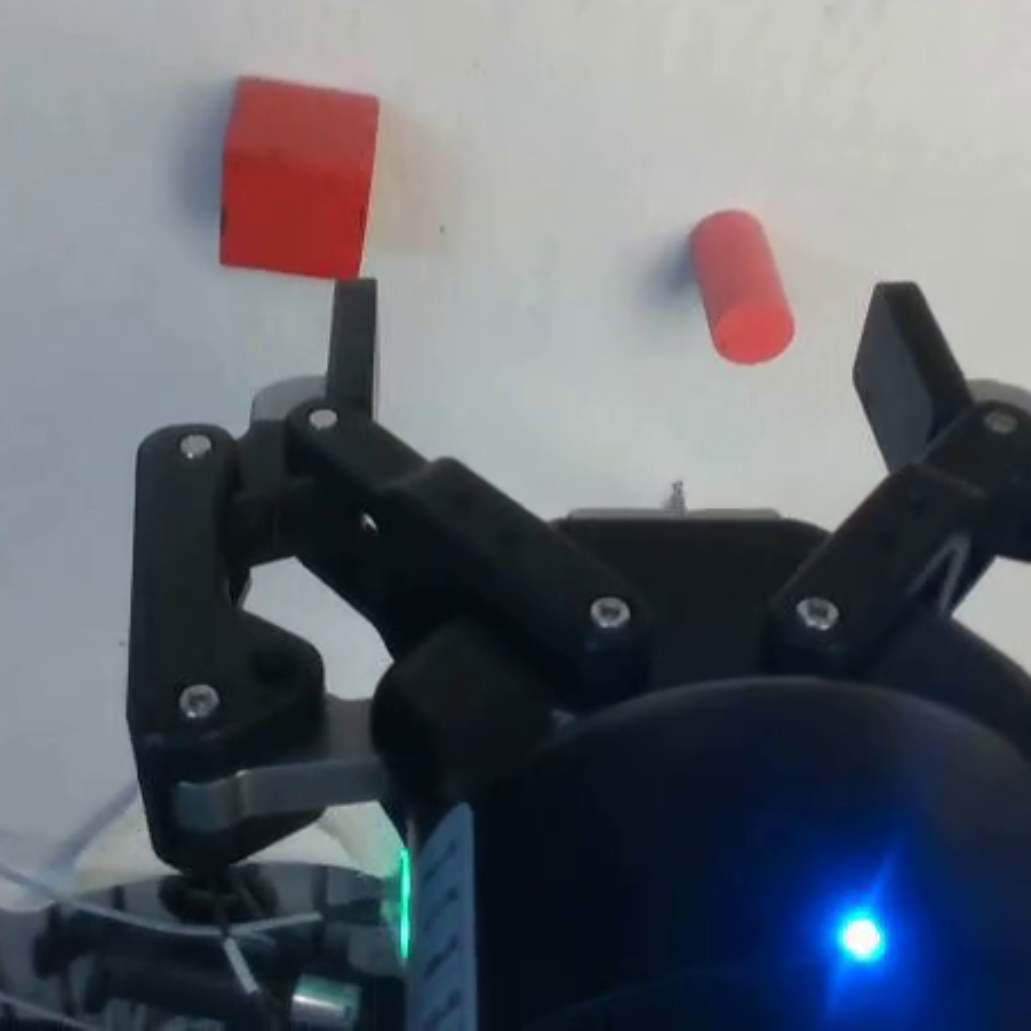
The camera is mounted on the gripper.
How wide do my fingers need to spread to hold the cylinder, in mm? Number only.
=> 29
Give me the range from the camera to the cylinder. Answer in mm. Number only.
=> 496
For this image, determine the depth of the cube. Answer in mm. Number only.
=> 465
